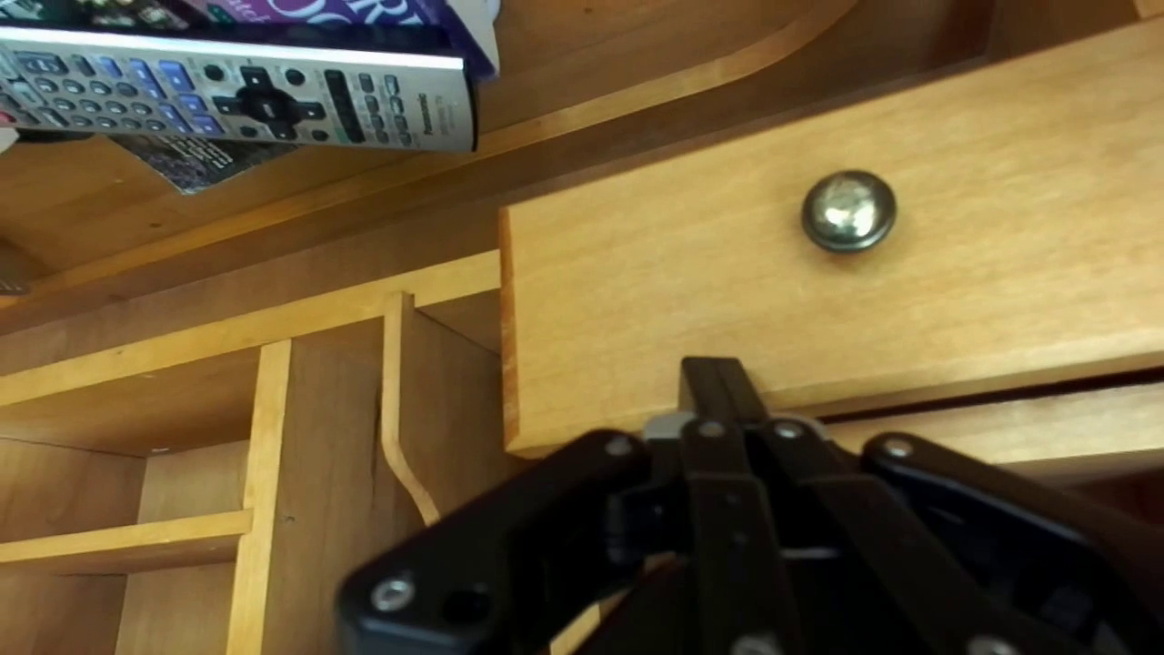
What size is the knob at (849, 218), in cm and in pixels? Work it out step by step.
Real span ≈ 2.1 cm
Edges: (849, 170), (849, 252)
Apparent span = 252 - 170 = 82 px
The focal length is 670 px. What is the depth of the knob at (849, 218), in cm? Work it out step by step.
Depth = focal length · real span / apparent span = 670 · 2.1 / 82 = 17.2 cm
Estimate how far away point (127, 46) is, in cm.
22.5
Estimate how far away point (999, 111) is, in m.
0.173
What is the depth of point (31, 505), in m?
0.436
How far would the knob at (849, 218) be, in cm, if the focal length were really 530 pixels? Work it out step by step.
Depth = focal length · real span / apparent span = 530 · 2.1 / 82 = 13.6 cm
